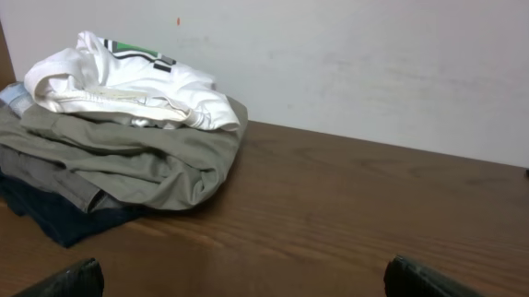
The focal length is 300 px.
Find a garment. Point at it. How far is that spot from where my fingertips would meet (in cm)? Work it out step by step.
Where the fingertips would meet: pixel (242, 272), depth ≈ 9.5 cm
Garment: pixel (109, 81), depth ≈ 39.3 cm
Forward = object depth − fingertip depth = 39.3 − 9.5 = 29.8 cm
Right of the fingertips ≈ -17.9 cm
Down from the fingertips ≈ -14.6 cm
Straight-line distance = √(forward² + right² + down²) = √(29.8² + (-17.9)² + (-14.6)²) = 37.7 cm
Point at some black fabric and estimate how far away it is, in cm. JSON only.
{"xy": [68, 225], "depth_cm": 29.9}
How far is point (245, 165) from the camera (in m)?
0.466
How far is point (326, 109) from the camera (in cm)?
59.1
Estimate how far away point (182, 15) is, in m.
0.524
